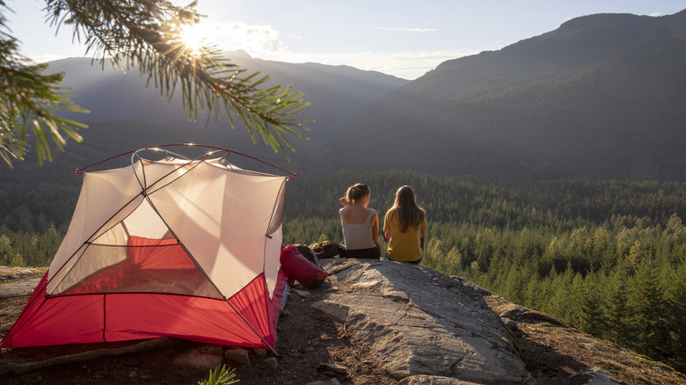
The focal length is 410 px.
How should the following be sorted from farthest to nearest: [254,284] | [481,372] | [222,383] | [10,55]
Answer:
[254,284]
[481,372]
[222,383]
[10,55]

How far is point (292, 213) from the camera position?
71.8 metres

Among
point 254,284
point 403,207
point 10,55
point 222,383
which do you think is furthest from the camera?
point 403,207

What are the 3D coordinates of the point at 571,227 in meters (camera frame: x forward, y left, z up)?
(69.50, -38.51, -5.86)

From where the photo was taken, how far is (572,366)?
5578 mm

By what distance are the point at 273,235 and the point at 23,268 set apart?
6.50 metres

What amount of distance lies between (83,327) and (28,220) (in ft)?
232

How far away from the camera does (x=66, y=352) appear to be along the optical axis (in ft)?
14.2

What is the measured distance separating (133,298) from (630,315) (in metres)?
21.3

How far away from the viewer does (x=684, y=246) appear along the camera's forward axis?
39.0 m

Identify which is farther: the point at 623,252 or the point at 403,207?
the point at 623,252

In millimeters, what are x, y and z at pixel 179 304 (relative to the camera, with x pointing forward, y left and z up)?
(4805, 1903, -1308)

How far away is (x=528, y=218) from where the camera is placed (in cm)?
7269

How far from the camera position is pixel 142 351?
4.46m

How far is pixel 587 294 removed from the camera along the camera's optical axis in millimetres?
20141

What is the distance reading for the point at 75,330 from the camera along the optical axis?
4.54 m

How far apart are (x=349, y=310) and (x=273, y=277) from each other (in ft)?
3.96

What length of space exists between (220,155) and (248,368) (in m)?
5.16

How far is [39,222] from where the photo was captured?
61.6 m

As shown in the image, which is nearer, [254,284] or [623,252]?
[254,284]

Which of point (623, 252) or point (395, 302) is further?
point (623, 252)

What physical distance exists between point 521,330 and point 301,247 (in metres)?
4.04

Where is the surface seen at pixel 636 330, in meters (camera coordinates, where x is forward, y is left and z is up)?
(18.58, -13.23, -6.21)
